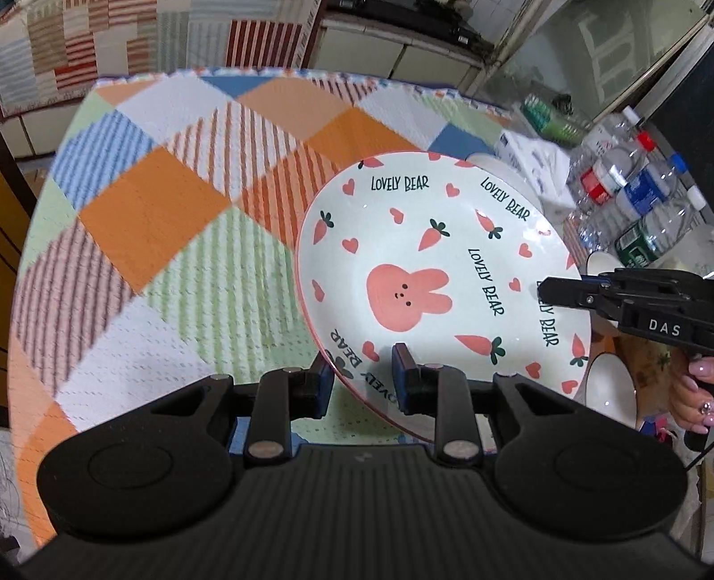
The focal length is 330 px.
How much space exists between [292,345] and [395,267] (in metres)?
0.117

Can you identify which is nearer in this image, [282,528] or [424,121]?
[282,528]

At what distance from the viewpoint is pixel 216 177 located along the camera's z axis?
0.304 meters

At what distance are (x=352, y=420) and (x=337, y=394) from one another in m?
0.024

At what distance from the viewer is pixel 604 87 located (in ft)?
4.721

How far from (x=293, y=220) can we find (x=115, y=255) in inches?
6.80

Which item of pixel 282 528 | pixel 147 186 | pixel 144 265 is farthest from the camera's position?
pixel 147 186

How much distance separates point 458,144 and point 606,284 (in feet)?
1.192

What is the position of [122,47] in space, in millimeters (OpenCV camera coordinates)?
(-815, -782, 706)

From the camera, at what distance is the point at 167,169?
0.950ft

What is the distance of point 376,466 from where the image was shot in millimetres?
56

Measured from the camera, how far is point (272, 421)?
7.3cm

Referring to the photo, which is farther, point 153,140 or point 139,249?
point 153,140

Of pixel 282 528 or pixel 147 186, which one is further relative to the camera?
pixel 147 186

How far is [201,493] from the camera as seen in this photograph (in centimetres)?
4.4

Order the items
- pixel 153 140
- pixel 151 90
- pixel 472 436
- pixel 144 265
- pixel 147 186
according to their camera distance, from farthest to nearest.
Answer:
pixel 151 90, pixel 153 140, pixel 147 186, pixel 144 265, pixel 472 436

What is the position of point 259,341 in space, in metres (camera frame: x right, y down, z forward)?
(-0.079, 0.051, 0.248)

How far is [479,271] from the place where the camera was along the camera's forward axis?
20.4 centimetres

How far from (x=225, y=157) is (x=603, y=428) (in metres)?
0.368

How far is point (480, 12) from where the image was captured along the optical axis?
113.2 cm

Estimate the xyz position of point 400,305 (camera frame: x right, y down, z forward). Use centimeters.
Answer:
(2.1, 1.6, 17.8)

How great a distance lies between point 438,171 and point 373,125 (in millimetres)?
248

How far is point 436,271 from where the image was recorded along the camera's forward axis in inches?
7.66
